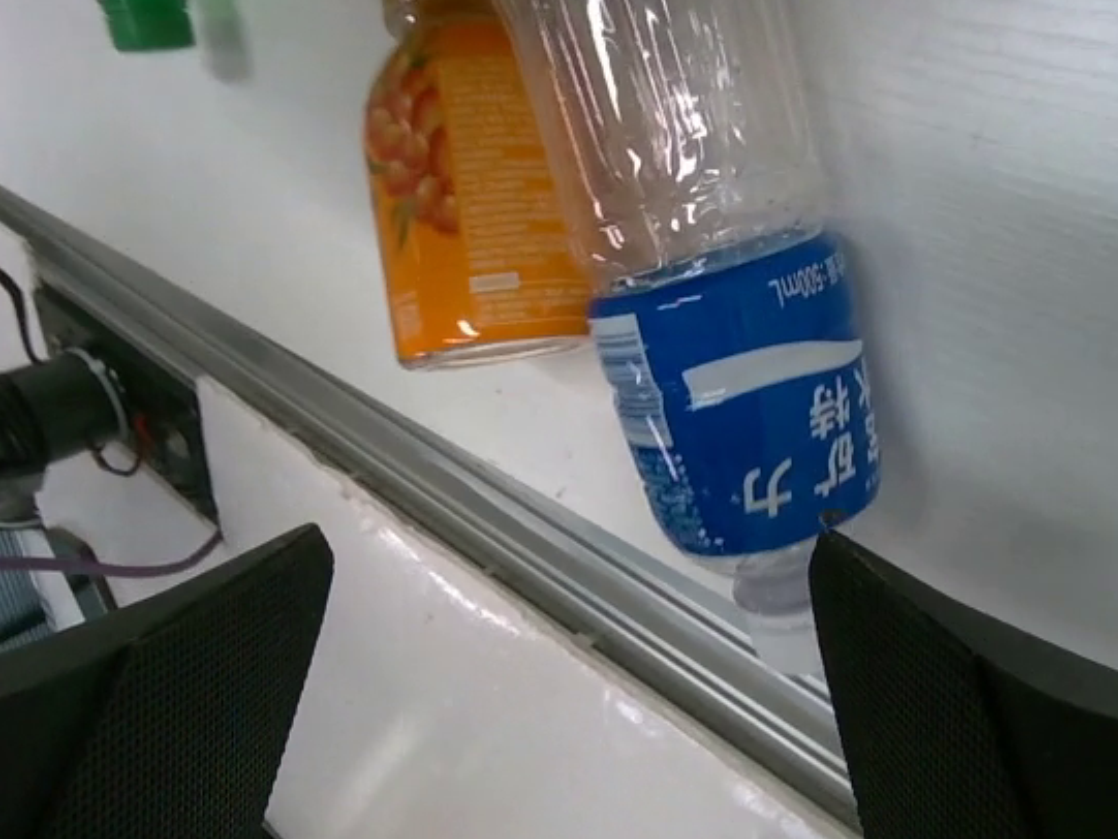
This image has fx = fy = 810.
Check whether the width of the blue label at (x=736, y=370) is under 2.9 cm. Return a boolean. False
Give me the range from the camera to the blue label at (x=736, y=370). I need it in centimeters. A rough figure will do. About 18 cm.
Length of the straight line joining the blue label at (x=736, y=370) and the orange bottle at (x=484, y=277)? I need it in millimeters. About 70 mm.
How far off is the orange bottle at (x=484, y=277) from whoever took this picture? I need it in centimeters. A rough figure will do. About 21 cm.
